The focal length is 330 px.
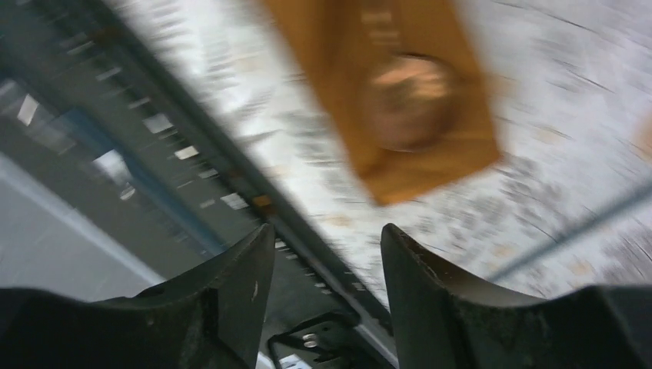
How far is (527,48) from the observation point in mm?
181

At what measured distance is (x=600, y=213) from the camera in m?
0.240

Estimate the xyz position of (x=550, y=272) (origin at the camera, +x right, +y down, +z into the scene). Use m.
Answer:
(0.184, 0.070, 0.275)

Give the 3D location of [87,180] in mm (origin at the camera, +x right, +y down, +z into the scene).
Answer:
(-177, -6, 241)

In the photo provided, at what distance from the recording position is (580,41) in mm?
178

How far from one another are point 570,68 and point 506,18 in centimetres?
5.0

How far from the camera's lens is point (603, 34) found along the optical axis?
176 millimetres

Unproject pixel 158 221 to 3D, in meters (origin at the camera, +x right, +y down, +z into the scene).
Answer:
(-0.134, 0.026, 0.260)

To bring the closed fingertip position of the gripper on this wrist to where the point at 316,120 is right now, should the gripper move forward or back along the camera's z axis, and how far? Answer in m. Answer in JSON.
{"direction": "forward", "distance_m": 0.061}

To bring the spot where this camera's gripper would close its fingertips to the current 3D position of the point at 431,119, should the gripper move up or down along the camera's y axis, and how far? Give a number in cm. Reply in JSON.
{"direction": "up", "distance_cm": 5.5}

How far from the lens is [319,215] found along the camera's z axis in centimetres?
25.4

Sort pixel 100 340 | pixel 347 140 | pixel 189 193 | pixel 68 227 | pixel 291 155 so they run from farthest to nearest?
pixel 68 227 → pixel 189 193 → pixel 291 155 → pixel 347 140 → pixel 100 340

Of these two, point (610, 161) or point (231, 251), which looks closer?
point (231, 251)

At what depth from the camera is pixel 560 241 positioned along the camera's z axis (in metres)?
0.256

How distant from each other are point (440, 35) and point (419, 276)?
133 millimetres

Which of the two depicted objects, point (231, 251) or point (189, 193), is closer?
point (231, 251)

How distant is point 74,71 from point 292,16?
0.141 m

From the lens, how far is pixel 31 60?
0.199 m

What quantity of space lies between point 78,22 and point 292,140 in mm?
137

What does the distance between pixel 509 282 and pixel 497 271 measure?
19mm

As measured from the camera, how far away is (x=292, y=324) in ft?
1.076

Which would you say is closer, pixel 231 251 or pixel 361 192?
pixel 231 251

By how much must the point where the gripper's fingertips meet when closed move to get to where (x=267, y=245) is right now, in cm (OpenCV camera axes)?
(-2.4, 0.5, -1.5)

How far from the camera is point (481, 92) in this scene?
0.578ft

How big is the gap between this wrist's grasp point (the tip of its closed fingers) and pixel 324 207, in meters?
0.100

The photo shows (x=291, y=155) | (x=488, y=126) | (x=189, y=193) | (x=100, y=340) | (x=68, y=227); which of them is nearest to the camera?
(x=100, y=340)

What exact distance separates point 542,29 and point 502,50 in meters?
0.021
